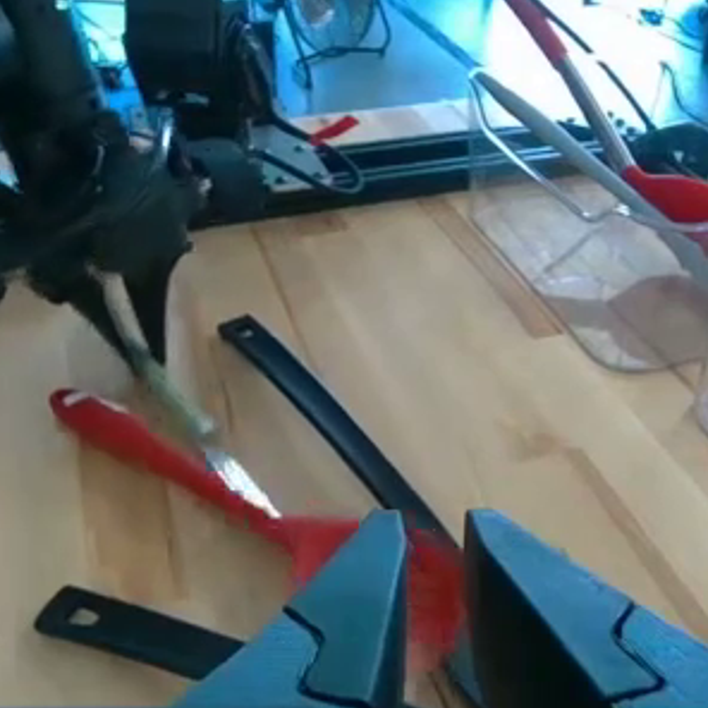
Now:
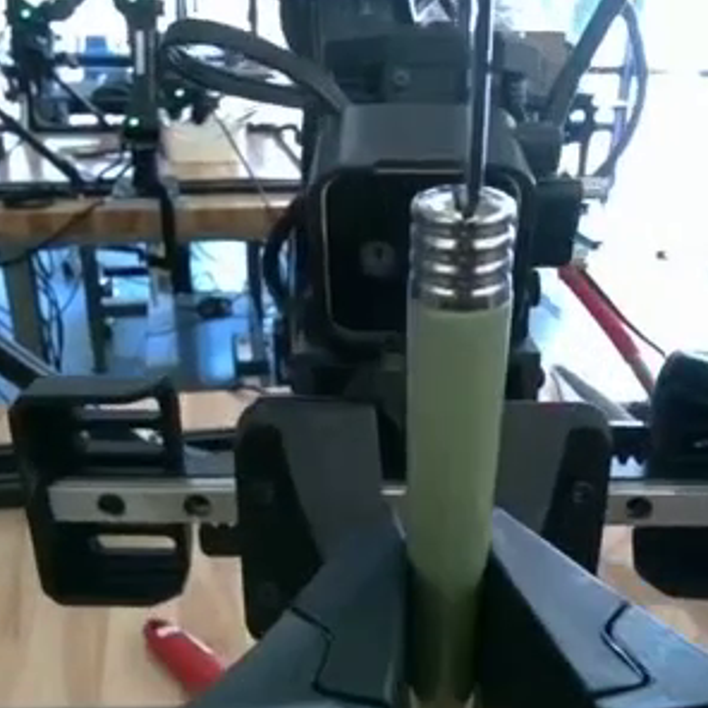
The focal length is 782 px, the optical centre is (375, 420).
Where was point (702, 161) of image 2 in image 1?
out of view
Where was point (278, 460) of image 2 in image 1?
moved
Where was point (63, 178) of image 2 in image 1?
out of view
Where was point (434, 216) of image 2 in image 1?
moved
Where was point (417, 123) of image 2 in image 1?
out of view
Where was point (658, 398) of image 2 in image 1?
moved
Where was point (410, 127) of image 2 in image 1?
out of view
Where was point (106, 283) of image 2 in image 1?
out of view
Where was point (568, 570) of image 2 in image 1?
on the gripper
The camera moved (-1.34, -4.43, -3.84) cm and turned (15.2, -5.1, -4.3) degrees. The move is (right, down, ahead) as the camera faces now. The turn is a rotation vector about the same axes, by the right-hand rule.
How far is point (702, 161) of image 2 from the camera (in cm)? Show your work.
In image 1: out of view, so can't triangulate
Depth by eye ~ 435.8 cm
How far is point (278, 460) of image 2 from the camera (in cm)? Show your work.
In image 1: it moved, so can't triangulate
Depth by eye ~ 15.7 cm
